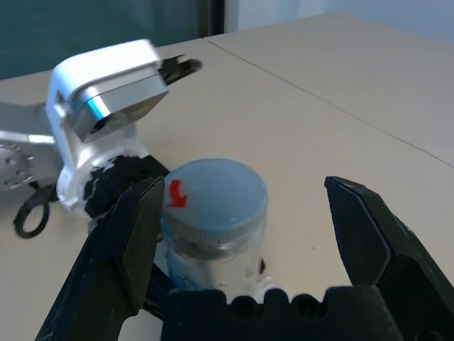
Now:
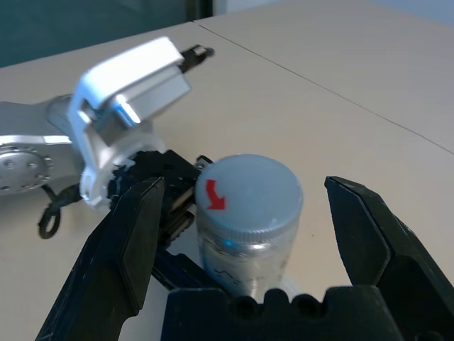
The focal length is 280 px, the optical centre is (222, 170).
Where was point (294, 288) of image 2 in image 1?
hidden
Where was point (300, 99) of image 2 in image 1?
[303, 115]
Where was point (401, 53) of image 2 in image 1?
[407, 74]
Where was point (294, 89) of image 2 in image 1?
[298, 105]
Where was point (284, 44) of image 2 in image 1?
[290, 62]
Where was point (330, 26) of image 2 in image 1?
[338, 46]
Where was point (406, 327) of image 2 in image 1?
on the gripper
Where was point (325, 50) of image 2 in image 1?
[331, 69]
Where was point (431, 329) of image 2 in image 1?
on the gripper
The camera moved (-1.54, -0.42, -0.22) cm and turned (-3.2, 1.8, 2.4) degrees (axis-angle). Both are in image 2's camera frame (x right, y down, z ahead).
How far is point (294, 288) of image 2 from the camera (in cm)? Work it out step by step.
Match in image 1: hidden, so can't triangulate
Depth by eye ≈ 26.3 cm
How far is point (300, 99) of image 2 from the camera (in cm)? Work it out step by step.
Match in image 1: (303, 115)
Lens distortion: small
Corrected for the turn = (303, 115) rotated by (3.2, -1.8, -2.4) degrees = (292, 96)
Shift in x = 292 - 300 = -8 px, too small to triangulate
Depth by eye ≈ 51.6 cm
